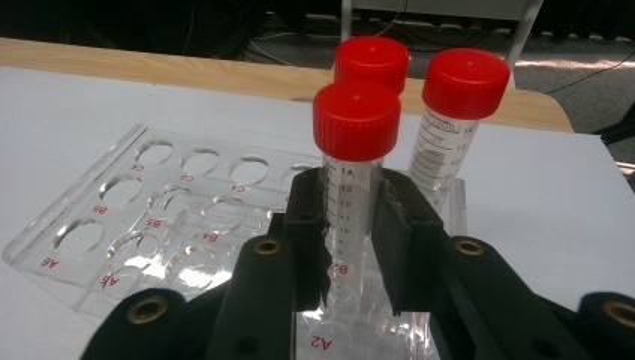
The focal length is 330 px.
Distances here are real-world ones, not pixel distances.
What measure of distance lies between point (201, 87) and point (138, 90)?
0.064 meters

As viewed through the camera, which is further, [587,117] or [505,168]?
[587,117]

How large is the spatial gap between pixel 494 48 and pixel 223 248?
1.944m

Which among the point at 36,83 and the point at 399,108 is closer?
the point at 399,108

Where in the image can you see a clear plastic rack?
[113, 218]

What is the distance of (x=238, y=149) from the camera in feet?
0.497

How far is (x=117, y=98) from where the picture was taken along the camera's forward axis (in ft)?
1.029

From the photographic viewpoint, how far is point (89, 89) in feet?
1.072

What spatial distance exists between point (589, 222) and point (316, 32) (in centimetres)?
192.9

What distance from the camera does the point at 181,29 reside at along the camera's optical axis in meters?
1.375

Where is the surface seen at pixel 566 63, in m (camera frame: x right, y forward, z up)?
(1.213, 1.566, 0.560)

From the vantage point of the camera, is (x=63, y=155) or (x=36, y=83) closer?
(x=63, y=155)

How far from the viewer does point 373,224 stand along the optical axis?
9.1 centimetres

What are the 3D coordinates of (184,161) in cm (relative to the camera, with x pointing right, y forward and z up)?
(-6.0, 14.8, 0.8)

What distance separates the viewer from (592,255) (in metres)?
0.185

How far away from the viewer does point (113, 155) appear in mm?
148

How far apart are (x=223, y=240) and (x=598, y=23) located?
2259mm

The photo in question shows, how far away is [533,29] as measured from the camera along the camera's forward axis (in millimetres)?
1736
